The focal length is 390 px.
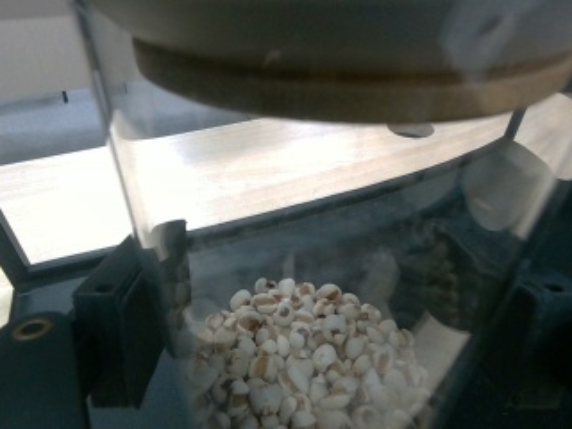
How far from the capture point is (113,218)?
0.27 meters

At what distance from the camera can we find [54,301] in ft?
0.65

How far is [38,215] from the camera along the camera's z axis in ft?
0.91

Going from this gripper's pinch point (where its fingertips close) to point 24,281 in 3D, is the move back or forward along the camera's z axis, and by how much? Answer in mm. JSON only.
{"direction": "forward", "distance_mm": 99}

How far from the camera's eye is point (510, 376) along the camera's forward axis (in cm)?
7.6

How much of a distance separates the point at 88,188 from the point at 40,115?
201.0 cm

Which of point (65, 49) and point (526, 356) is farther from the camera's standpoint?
point (65, 49)

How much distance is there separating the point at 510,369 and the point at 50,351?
81 millimetres

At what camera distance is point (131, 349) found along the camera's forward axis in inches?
2.77

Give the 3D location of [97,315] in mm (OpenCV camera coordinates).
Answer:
(-33, 18, 67)

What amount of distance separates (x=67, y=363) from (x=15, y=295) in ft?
0.63

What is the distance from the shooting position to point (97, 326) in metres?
0.07

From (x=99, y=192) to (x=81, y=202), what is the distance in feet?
0.05

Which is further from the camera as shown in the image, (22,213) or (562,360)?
(22,213)

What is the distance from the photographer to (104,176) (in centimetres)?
31.8

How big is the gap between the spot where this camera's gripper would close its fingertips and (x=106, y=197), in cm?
23.1

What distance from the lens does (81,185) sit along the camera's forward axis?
308 mm

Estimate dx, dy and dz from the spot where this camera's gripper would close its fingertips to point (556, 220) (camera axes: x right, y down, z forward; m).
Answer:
(0.174, -0.003, 0.149)

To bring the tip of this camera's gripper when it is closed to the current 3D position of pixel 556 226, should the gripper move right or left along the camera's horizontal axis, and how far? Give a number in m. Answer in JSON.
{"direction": "right", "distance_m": 0.171}

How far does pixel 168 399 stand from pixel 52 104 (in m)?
2.33

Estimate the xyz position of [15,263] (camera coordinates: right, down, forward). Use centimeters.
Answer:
(-15.0, 2.7, 21.0)

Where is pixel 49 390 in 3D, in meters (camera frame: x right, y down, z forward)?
(-0.031, 0.023, 0.050)

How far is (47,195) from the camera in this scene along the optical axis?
0.30 m

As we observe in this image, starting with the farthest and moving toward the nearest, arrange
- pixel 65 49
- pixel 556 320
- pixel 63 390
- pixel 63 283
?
1. pixel 65 49
2. pixel 63 283
3. pixel 556 320
4. pixel 63 390

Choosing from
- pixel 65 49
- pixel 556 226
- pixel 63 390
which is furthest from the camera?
pixel 65 49

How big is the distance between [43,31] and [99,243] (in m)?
1.30

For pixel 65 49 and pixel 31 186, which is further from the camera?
pixel 65 49
